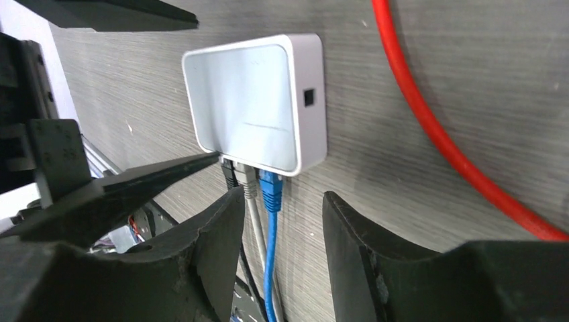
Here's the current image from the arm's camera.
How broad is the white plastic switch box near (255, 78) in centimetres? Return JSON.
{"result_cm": 6.9}
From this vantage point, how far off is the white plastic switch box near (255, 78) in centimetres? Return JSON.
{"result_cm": 14.8}
